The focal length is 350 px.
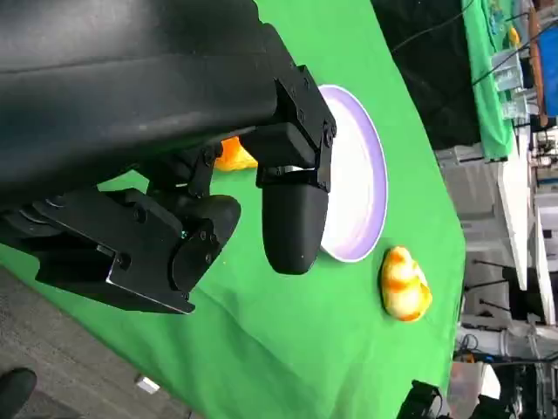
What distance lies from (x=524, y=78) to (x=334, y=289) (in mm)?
1013

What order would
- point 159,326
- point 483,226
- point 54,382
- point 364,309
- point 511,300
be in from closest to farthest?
1. point 159,326
2. point 364,309
3. point 54,382
4. point 483,226
5. point 511,300

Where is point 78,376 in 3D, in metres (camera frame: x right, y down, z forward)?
(-0.492, 0.398, 0.812)

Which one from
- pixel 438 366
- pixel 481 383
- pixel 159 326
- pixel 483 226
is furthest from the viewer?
pixel 481 383

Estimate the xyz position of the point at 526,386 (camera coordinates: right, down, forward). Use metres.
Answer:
(2.121, 1.540, 2.970)

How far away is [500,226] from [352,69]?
1.339 metres

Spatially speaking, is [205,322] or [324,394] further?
[324,394]

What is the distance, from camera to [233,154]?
0.858 feet

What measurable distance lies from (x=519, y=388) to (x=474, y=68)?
3234mm

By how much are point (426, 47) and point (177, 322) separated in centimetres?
98.2

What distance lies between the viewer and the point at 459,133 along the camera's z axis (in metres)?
1.085

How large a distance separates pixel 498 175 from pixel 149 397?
52.57 inches

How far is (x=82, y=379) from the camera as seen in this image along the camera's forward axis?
819 millimetres

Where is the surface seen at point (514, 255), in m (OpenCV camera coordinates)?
(1.086, 0.210, 1.598)

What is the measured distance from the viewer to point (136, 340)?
0.220 meters

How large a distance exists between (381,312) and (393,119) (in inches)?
12.63

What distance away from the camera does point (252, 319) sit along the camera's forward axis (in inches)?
11.69

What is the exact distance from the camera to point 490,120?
1.005m

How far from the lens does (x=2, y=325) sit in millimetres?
717

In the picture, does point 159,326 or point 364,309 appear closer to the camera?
point 159,326

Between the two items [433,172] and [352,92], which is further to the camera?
[433,172]

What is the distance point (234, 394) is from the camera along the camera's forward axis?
0.902 feet

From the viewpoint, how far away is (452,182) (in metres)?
1.334
